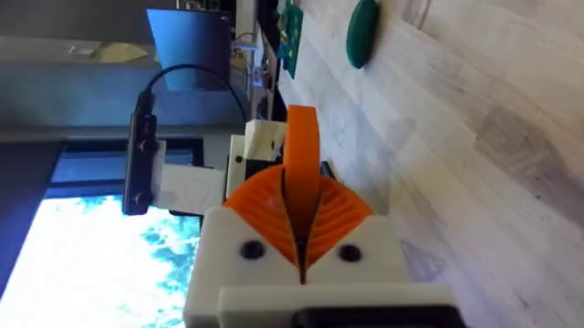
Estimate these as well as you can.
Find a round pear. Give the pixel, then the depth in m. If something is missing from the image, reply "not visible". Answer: not visible
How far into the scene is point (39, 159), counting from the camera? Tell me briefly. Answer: Looks like 2.77 m.
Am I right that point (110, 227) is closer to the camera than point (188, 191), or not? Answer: no
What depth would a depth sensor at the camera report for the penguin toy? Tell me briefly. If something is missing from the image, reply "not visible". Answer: not visible
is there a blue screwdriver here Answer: no
